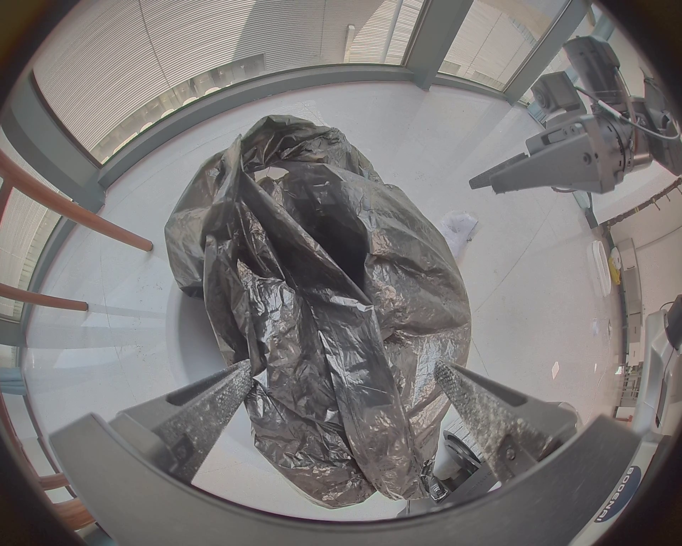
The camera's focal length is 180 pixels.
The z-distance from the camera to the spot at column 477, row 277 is 41 centimeters.
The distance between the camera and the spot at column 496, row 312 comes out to 40 centimeters.
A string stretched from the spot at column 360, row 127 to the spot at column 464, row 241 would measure 44 centimeters.
